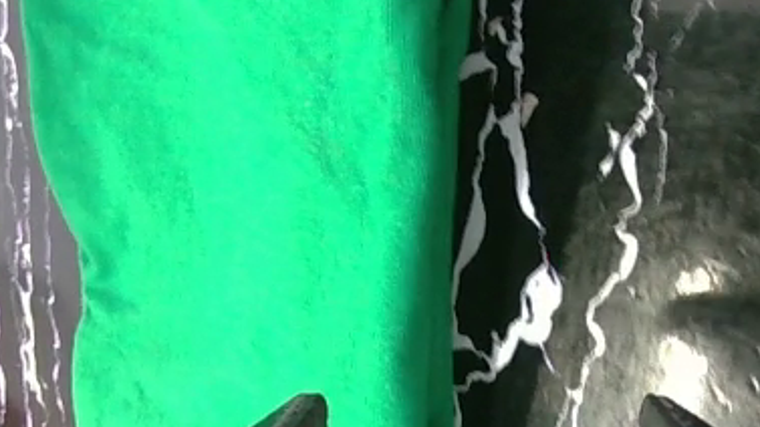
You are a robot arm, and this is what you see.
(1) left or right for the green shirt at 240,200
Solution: Hmm, left.
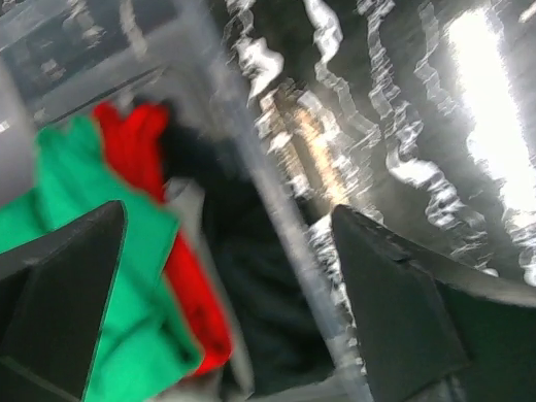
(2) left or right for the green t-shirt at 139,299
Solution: Hmm, left.
